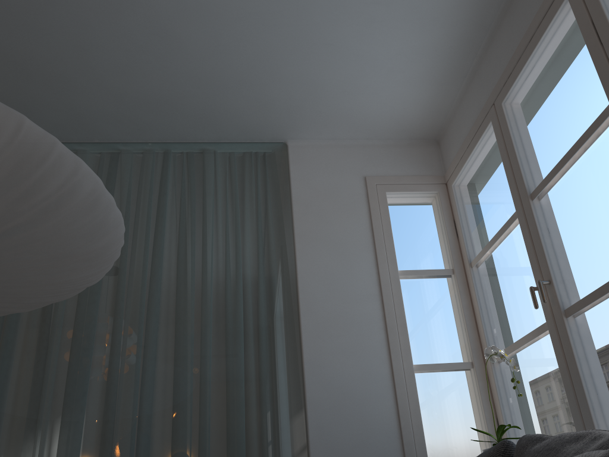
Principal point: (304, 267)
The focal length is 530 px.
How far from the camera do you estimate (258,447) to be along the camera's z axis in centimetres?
245

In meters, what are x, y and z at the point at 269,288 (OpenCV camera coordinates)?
(-0.18, 0.11, 2.79)

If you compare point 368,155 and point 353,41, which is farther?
point 368,155

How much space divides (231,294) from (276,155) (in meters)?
0.94

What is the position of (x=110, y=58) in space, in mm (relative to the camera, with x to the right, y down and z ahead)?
(-936, -1009, 2535)

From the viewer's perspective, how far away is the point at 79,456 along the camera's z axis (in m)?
2.37

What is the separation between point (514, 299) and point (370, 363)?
2610 centimetres

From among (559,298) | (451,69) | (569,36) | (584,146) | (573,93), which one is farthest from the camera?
(569,36)

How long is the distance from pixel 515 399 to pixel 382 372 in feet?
113

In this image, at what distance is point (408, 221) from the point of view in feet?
101

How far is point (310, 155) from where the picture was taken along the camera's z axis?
3180 millimetres

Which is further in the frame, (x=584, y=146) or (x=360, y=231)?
(x=584, y=146)

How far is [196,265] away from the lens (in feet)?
9.23

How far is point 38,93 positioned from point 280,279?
157 cm

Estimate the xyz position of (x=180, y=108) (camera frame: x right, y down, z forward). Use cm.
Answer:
(-68, -87, 287)

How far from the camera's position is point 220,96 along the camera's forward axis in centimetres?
282

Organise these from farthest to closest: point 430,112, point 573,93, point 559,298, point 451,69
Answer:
1. point 573,93
2. point 430,112
3. point 451,69
4. point 559,298

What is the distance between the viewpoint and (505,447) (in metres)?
1.37

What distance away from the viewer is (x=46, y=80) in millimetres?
2632

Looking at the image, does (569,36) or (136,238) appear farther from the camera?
(569,36)

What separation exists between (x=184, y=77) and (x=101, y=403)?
5.42 feet

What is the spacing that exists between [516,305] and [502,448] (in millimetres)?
27228

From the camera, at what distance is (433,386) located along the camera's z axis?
2911 centimetres
